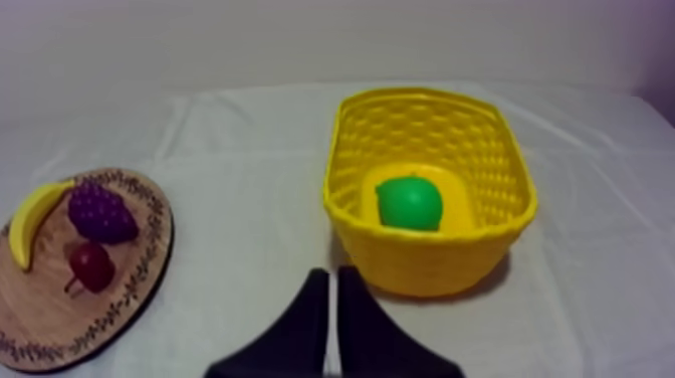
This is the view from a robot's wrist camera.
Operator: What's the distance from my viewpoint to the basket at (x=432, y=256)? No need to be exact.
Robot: Around 29 centimeters.
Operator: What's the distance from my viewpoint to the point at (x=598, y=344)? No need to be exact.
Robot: Around 30 centimeters.
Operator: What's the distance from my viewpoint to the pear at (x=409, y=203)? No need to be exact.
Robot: Around 36 centimeters.
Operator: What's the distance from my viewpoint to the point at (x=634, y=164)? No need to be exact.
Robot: Around 50 centimeters.
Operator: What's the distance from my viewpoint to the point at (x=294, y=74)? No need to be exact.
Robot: Around 65 centimeters.
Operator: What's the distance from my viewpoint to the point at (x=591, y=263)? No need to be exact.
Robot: Around 37 centimeters.
